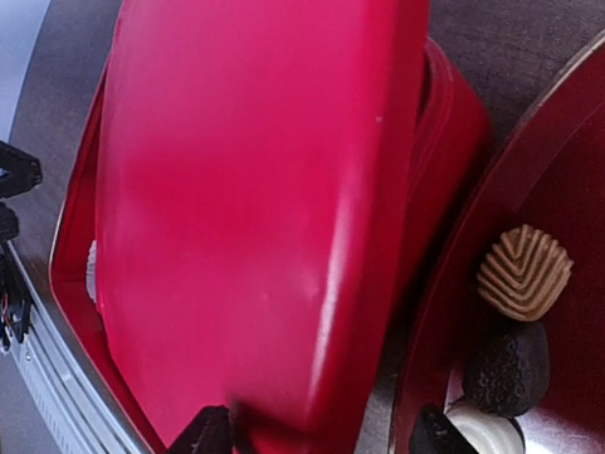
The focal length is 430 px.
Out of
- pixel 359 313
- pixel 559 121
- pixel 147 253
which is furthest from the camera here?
pixel 147 253

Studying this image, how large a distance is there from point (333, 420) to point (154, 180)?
0.297 feet

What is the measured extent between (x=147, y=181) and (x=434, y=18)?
0.422 feet

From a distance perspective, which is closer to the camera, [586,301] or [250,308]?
[250,308]

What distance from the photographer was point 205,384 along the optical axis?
10.4cm

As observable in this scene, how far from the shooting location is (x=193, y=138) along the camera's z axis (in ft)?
0.346

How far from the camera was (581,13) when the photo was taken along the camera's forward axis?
0.118 metres

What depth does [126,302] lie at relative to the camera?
15.6cm

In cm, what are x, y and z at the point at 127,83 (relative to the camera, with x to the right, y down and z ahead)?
(-7.0, -5.6, 15.4)

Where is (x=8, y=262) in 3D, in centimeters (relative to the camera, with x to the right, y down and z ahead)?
(-37.1, 5.0, 45.0)

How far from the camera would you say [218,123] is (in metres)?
0.095

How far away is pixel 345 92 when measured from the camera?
6.5 centimetres

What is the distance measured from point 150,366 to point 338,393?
9.2 centimetres

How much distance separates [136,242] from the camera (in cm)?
14.2

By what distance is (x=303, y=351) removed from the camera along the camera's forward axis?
0.073m

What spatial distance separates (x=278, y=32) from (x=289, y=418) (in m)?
0.075

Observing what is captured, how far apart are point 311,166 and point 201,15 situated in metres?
0.065

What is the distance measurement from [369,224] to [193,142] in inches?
2.33

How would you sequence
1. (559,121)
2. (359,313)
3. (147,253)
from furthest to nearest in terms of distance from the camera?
(147,253) → (559,121) → (359,313)

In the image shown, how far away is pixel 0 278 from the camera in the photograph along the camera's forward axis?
440mm

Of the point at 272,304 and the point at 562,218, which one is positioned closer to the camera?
the point at 272,304

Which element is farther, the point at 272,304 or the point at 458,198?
the point at 458,198

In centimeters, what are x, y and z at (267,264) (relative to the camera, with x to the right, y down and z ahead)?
(-0.7, 0.7, 8.1)
